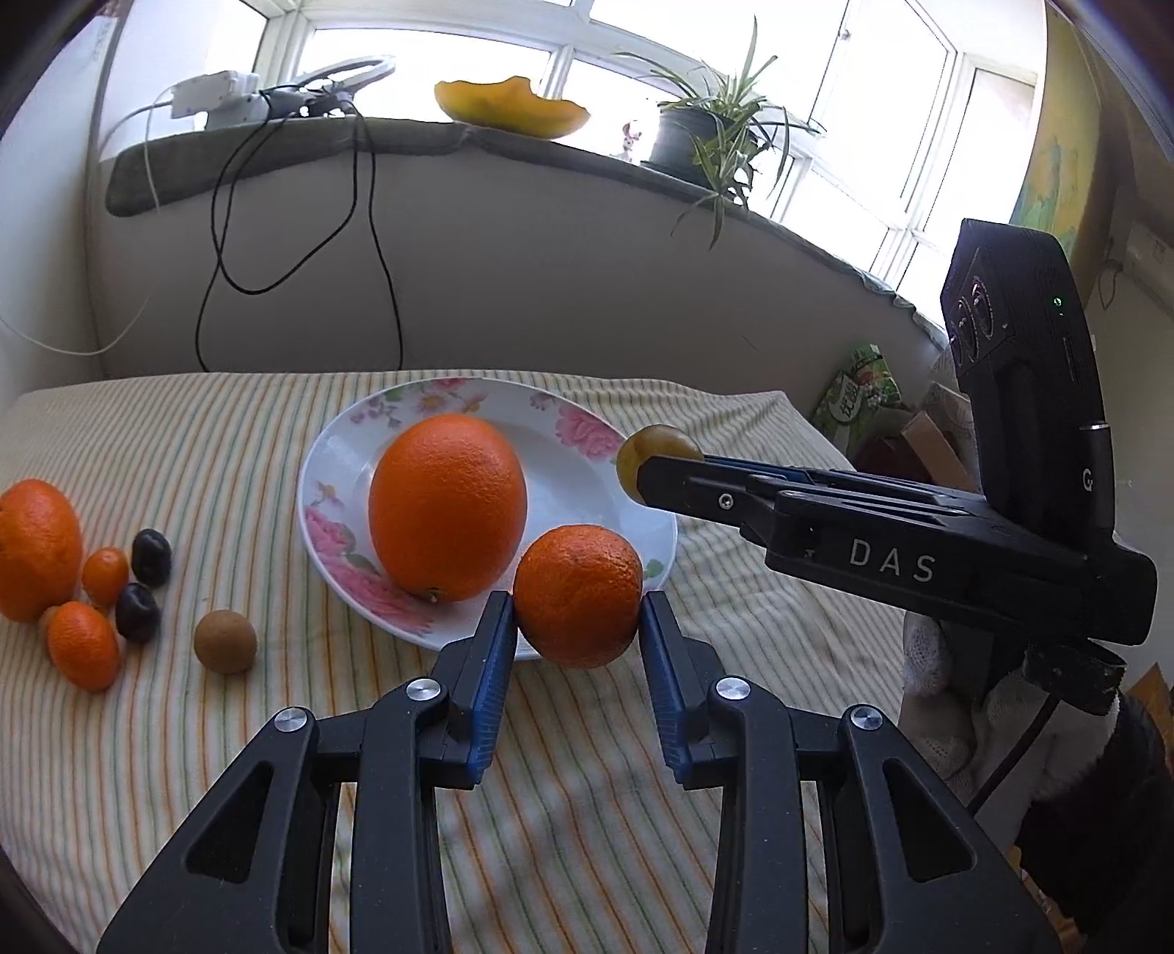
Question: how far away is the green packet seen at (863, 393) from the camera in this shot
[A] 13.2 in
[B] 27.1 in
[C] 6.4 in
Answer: [B] 27.1 in

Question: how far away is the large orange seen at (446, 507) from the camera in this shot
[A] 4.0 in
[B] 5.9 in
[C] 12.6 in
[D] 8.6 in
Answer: [B] 5.9 in

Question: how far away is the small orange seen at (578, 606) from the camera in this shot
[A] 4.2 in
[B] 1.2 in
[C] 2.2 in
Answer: [A] 4.2 in

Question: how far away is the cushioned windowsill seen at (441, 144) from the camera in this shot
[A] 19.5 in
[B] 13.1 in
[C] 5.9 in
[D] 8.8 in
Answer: [B] 13.1 in

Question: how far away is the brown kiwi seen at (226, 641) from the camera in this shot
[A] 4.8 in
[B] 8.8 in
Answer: [A] 4.8 in

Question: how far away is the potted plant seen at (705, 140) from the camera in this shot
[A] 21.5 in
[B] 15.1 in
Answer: [B] 15.1 in

